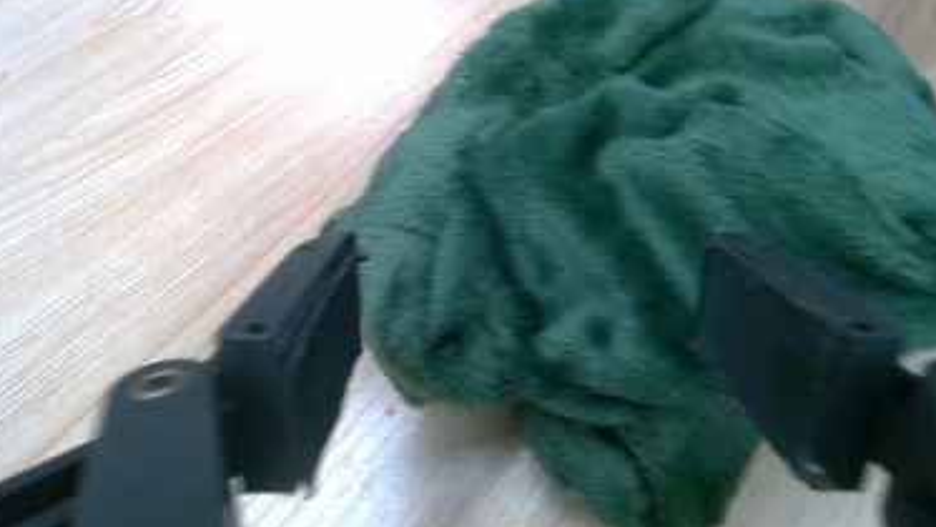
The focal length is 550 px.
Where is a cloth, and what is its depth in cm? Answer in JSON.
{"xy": [646, 224], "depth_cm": 12.1}
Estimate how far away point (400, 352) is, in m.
0.122
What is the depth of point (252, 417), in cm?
6.7
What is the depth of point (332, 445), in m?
0.148
